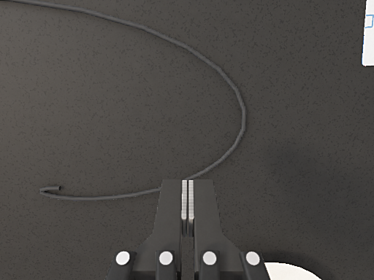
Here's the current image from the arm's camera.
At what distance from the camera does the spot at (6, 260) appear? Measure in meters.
0.238m
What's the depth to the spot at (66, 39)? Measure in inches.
7.7in
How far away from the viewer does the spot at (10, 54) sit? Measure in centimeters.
19.5cm
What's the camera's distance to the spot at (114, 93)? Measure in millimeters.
205mm
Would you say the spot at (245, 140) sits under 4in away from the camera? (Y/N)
N
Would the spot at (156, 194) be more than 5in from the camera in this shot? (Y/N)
Y
